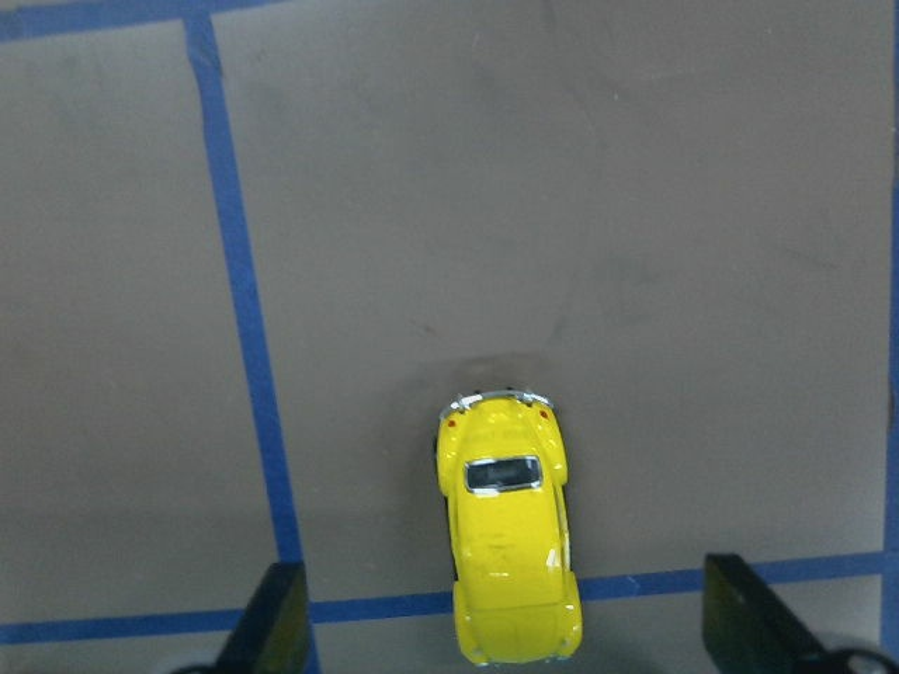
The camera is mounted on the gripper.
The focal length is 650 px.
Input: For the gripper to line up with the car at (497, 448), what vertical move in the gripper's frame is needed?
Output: 1.4 centimetres up.
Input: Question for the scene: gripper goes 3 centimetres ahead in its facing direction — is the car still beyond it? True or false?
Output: True.
